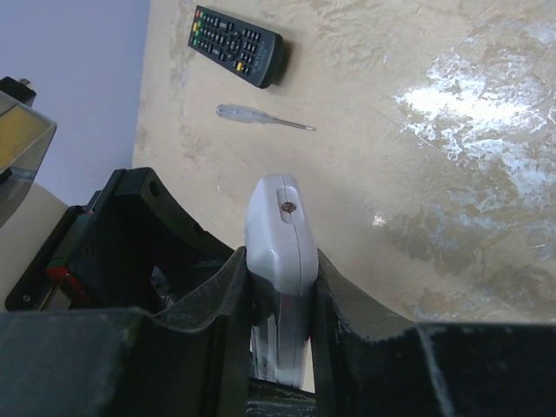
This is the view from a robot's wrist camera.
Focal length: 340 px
Is the spot at (129, 78) set back farther from the camera than the spot at (363, 30)?
Answer: yes
how far between the spot at (527, 31) and the spot at (440, 301)
Give it in mm.
Answer: About 155 mm apart.
In this image, is the spot at (164, 182) over 900 mm away from the camera?
Answer: no
